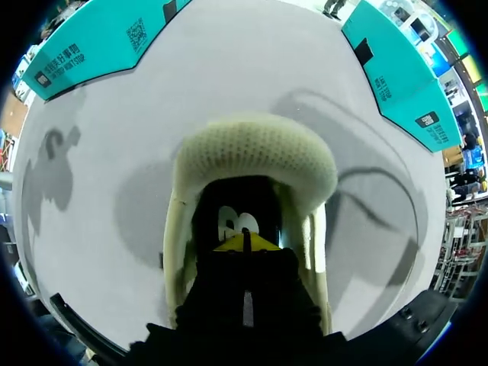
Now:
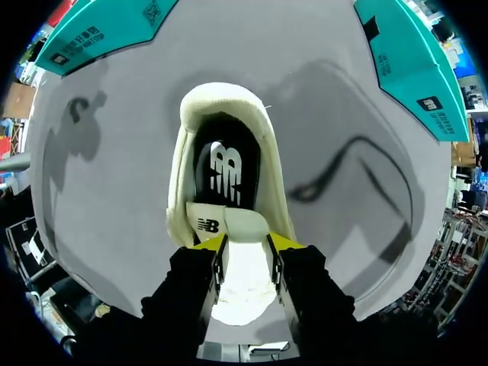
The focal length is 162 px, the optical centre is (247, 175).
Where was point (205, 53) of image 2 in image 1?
[192, 87]
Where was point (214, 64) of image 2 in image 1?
[203, 100]
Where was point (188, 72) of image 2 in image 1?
[173, 109]
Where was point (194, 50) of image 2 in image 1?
[180, 83]
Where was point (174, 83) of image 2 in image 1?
[156, 122]
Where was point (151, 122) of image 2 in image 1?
[129, 169]
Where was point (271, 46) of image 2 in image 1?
[266, 79]
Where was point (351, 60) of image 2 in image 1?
[347, 90]
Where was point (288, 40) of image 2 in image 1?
[283, 72]
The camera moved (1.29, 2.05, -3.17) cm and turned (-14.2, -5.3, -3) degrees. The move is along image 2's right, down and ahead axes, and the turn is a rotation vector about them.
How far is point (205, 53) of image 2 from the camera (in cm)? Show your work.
Match in image 1: (192, 87)
Lens distortion: too large to triangulate
Depth ≈ 17.0 cm
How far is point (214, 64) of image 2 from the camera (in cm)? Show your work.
Match in image 1: (203, 100)
Lens distortion: too large to triangulate
Depth ≈ 17.3 cm
